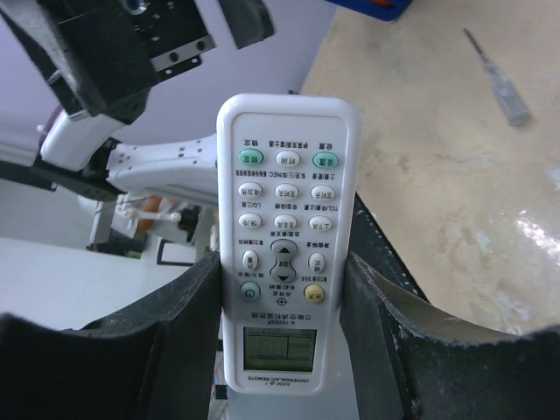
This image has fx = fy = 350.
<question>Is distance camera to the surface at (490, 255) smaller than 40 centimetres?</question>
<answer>Yes</answer>
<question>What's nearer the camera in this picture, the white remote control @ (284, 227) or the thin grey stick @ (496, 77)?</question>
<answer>The white remote control is closer.</answer>
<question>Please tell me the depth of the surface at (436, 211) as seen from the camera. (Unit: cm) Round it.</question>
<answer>Maybe 32 centimetres.</answer>
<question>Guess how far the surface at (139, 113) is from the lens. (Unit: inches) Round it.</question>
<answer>I'd say 14 inches.</answer>
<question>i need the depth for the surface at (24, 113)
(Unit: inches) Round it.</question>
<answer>Roughly 27 inches.</answer>
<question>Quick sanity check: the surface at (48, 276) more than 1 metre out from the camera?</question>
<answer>Yes</answer>
